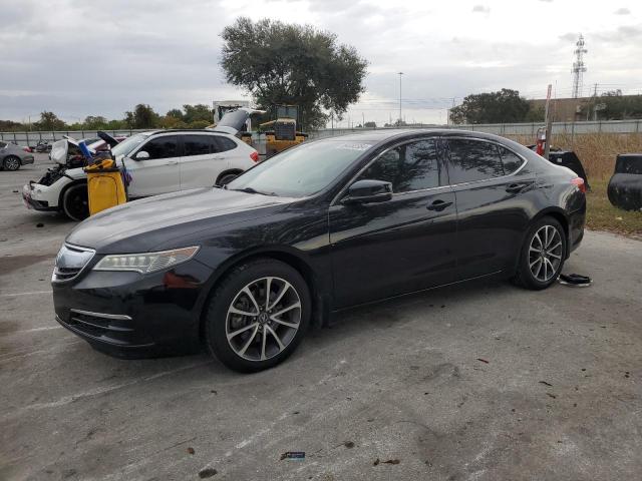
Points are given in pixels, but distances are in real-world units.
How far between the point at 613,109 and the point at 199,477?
238 feet

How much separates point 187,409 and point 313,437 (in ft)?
2.66

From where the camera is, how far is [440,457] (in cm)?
256

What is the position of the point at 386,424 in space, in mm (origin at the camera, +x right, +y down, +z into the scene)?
(359, 1004, 2846)

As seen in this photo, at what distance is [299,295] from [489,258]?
194 centimetres

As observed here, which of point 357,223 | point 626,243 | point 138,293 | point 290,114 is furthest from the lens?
point 290,114

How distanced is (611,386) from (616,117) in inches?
2757

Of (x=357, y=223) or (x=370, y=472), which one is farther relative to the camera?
(x=357, y=223)

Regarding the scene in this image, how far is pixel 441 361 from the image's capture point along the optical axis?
11.8 ft

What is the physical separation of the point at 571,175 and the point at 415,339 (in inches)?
104

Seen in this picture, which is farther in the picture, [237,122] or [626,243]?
[237,122]

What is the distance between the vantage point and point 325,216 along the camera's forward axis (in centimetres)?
368

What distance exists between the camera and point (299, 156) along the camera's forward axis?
4.61 metres

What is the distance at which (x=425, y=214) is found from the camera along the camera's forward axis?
4133 mm

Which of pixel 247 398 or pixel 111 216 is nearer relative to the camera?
pixel 247 398

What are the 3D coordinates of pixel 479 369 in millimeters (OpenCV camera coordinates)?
(1056, 856, 3465)

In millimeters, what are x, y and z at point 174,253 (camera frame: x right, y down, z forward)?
(-885, 76, 3143)

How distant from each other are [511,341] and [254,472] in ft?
7.49

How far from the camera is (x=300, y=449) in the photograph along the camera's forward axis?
2.65 metres

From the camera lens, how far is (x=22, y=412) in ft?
10.1

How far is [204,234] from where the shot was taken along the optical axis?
10.7 feet

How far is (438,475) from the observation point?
243 cm

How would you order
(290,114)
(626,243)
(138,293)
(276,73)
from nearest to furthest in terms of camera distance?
(138,293), (626,243), (290,114), (276,73)
